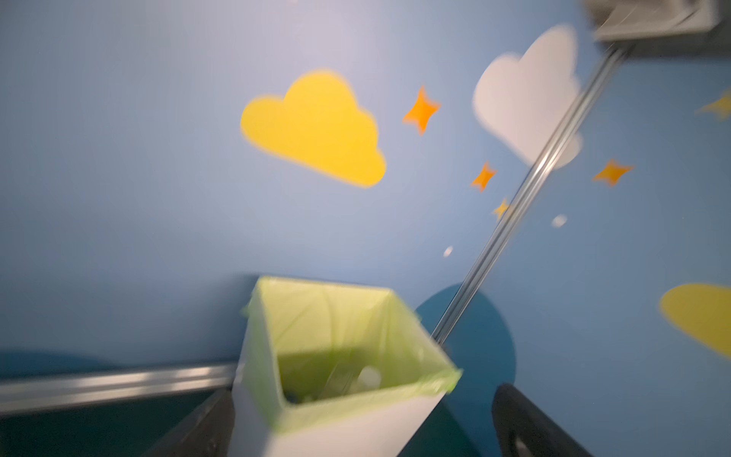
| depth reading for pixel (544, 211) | 68 cm |
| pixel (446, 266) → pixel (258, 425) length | 57 cm |
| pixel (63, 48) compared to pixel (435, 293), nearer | pixel (63, 48) |
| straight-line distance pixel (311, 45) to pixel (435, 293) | 63 cm |
